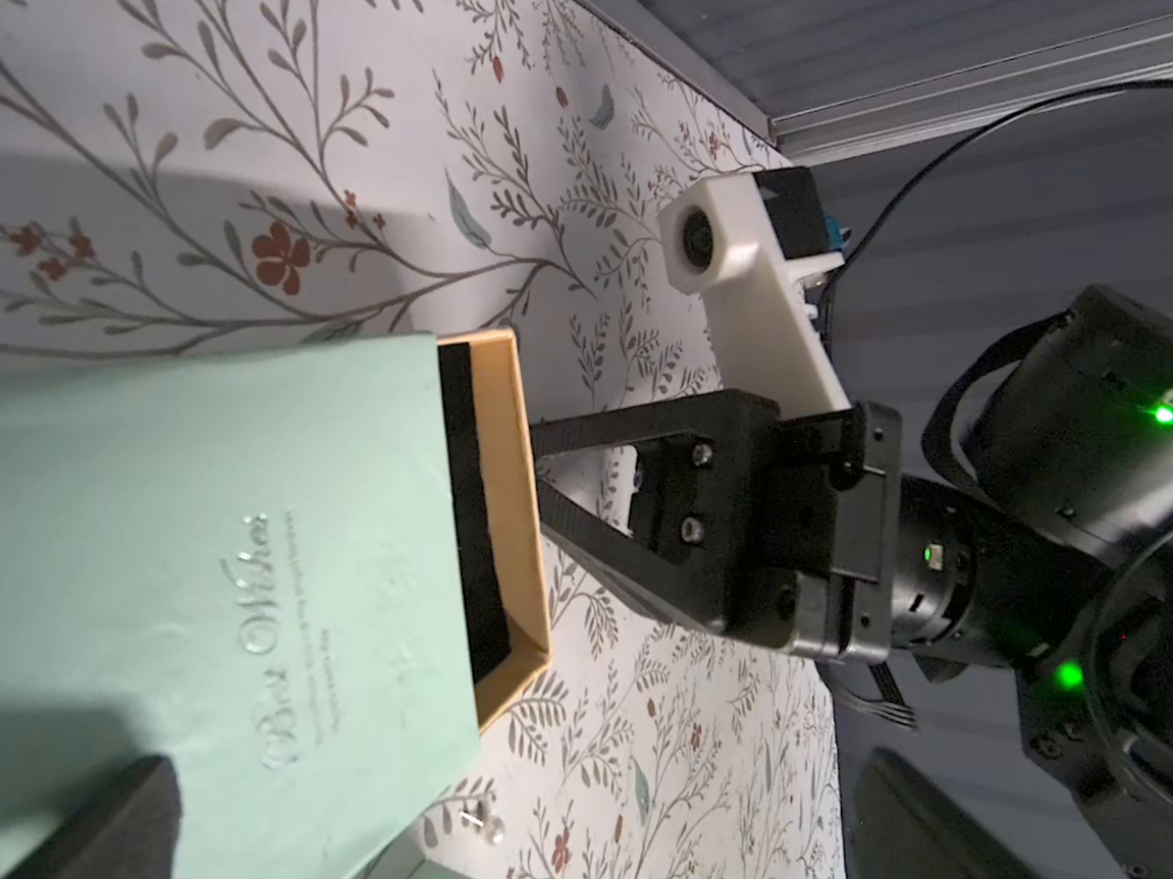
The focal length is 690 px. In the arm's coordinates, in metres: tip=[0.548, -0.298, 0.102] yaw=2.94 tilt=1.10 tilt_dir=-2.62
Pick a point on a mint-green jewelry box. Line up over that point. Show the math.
Mint-green jewelry box: at (154, 555)
Spot straight below the gripper: (314, 738)
Offset right in the image ≈ -0.031 m
Offset up in the image ≈ 0.030 m
Image right, in the arm's axes = (cos(yaw), sin(yaw)) = (cos(2.94), sin(2.94)) = (-0.980, 0.200)
Image up, in the arm's axes = (-sin(yaw), cos(yaw)) = (-0.200, -0.980)
Move = offset right × image right + offset up × image up = -0.031 × (-0.980, 0.200) + 0.030 × (-0.200, -0.980) = (0.024, -0.036) m
New position = tip + move = (0.548, -0.298) + (0.024, -0.036) = (0.572, -0.334) m
Distance to move = √(0.024² + (-0.036)²) = 0.043 m
Lined up before the move (within 0.02 m)? 0.043 ≥ 0.02, so no
